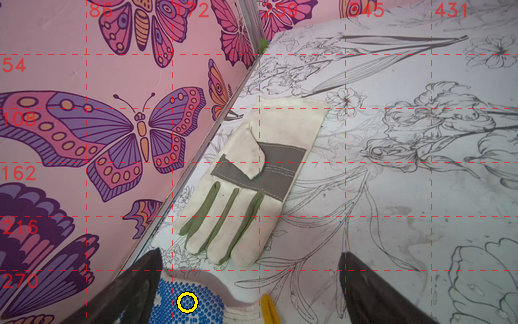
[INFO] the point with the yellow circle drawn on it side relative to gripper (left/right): Left
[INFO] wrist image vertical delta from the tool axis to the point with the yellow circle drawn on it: Down: 10.7 centimetres
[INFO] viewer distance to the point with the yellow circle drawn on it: 17.5 centimetres
